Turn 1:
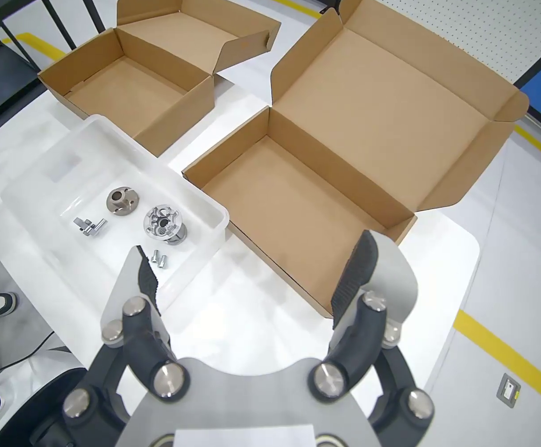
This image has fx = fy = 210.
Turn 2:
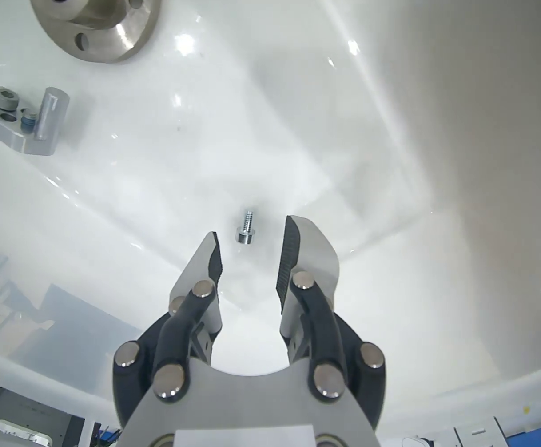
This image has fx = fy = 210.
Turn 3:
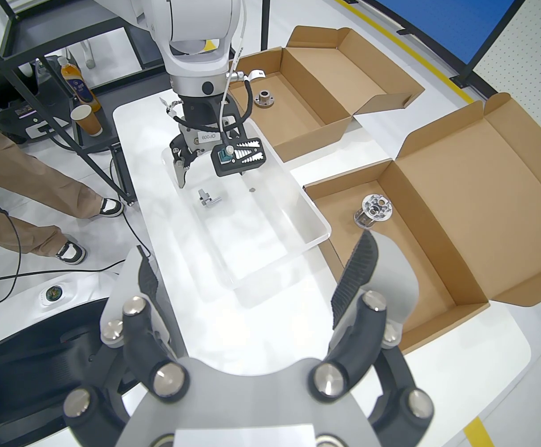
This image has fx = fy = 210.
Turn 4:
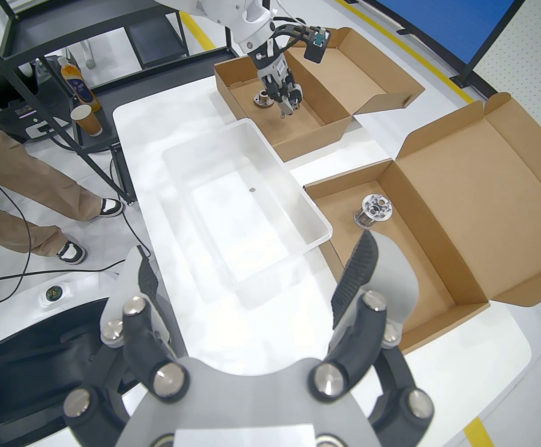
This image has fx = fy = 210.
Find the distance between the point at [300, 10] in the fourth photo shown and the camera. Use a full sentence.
The depth of the point at [300, 10] in the fourth photo shown is 196 cm.
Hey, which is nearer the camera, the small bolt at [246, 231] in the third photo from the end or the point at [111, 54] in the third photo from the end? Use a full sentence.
Comparing the small bolt at [246, 231] in the third photo from the end and the point at [111, 54] in the third photo from the end, the smaller distance from the camera belongs to the point at [111, 54] in the third photo from the end.
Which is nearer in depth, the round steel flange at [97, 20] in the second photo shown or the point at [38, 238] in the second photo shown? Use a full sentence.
When the round steel flange at [97, 20] in the second photo shown and the point at [38, 238] in the second photo shown are compared by distance to the camera, the closer is the round steel flange at [97, 20] in the second photo shown.
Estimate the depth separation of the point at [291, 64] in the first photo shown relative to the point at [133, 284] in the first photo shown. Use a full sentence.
The point at [291, 64] in the first photo shown is more remote from the camera than the point at [133, 284] in the first photo shown by 27 cm.
